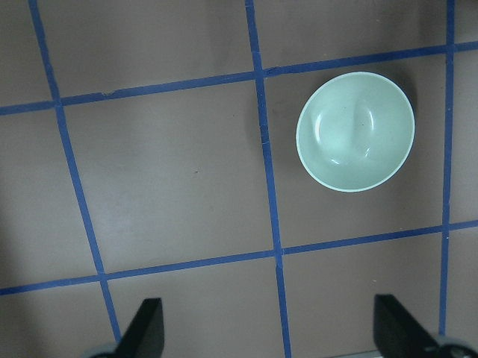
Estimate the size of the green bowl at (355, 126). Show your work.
Physical size ≈ 13.5 cm
Opposite edges: (311, 176), (399, 88)
Size in pixels = sqrt((399 - 311)^2 + (176 - 88)^2) = 124 px
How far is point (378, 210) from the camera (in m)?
0.475
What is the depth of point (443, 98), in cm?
43.9
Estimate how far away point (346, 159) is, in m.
0.443
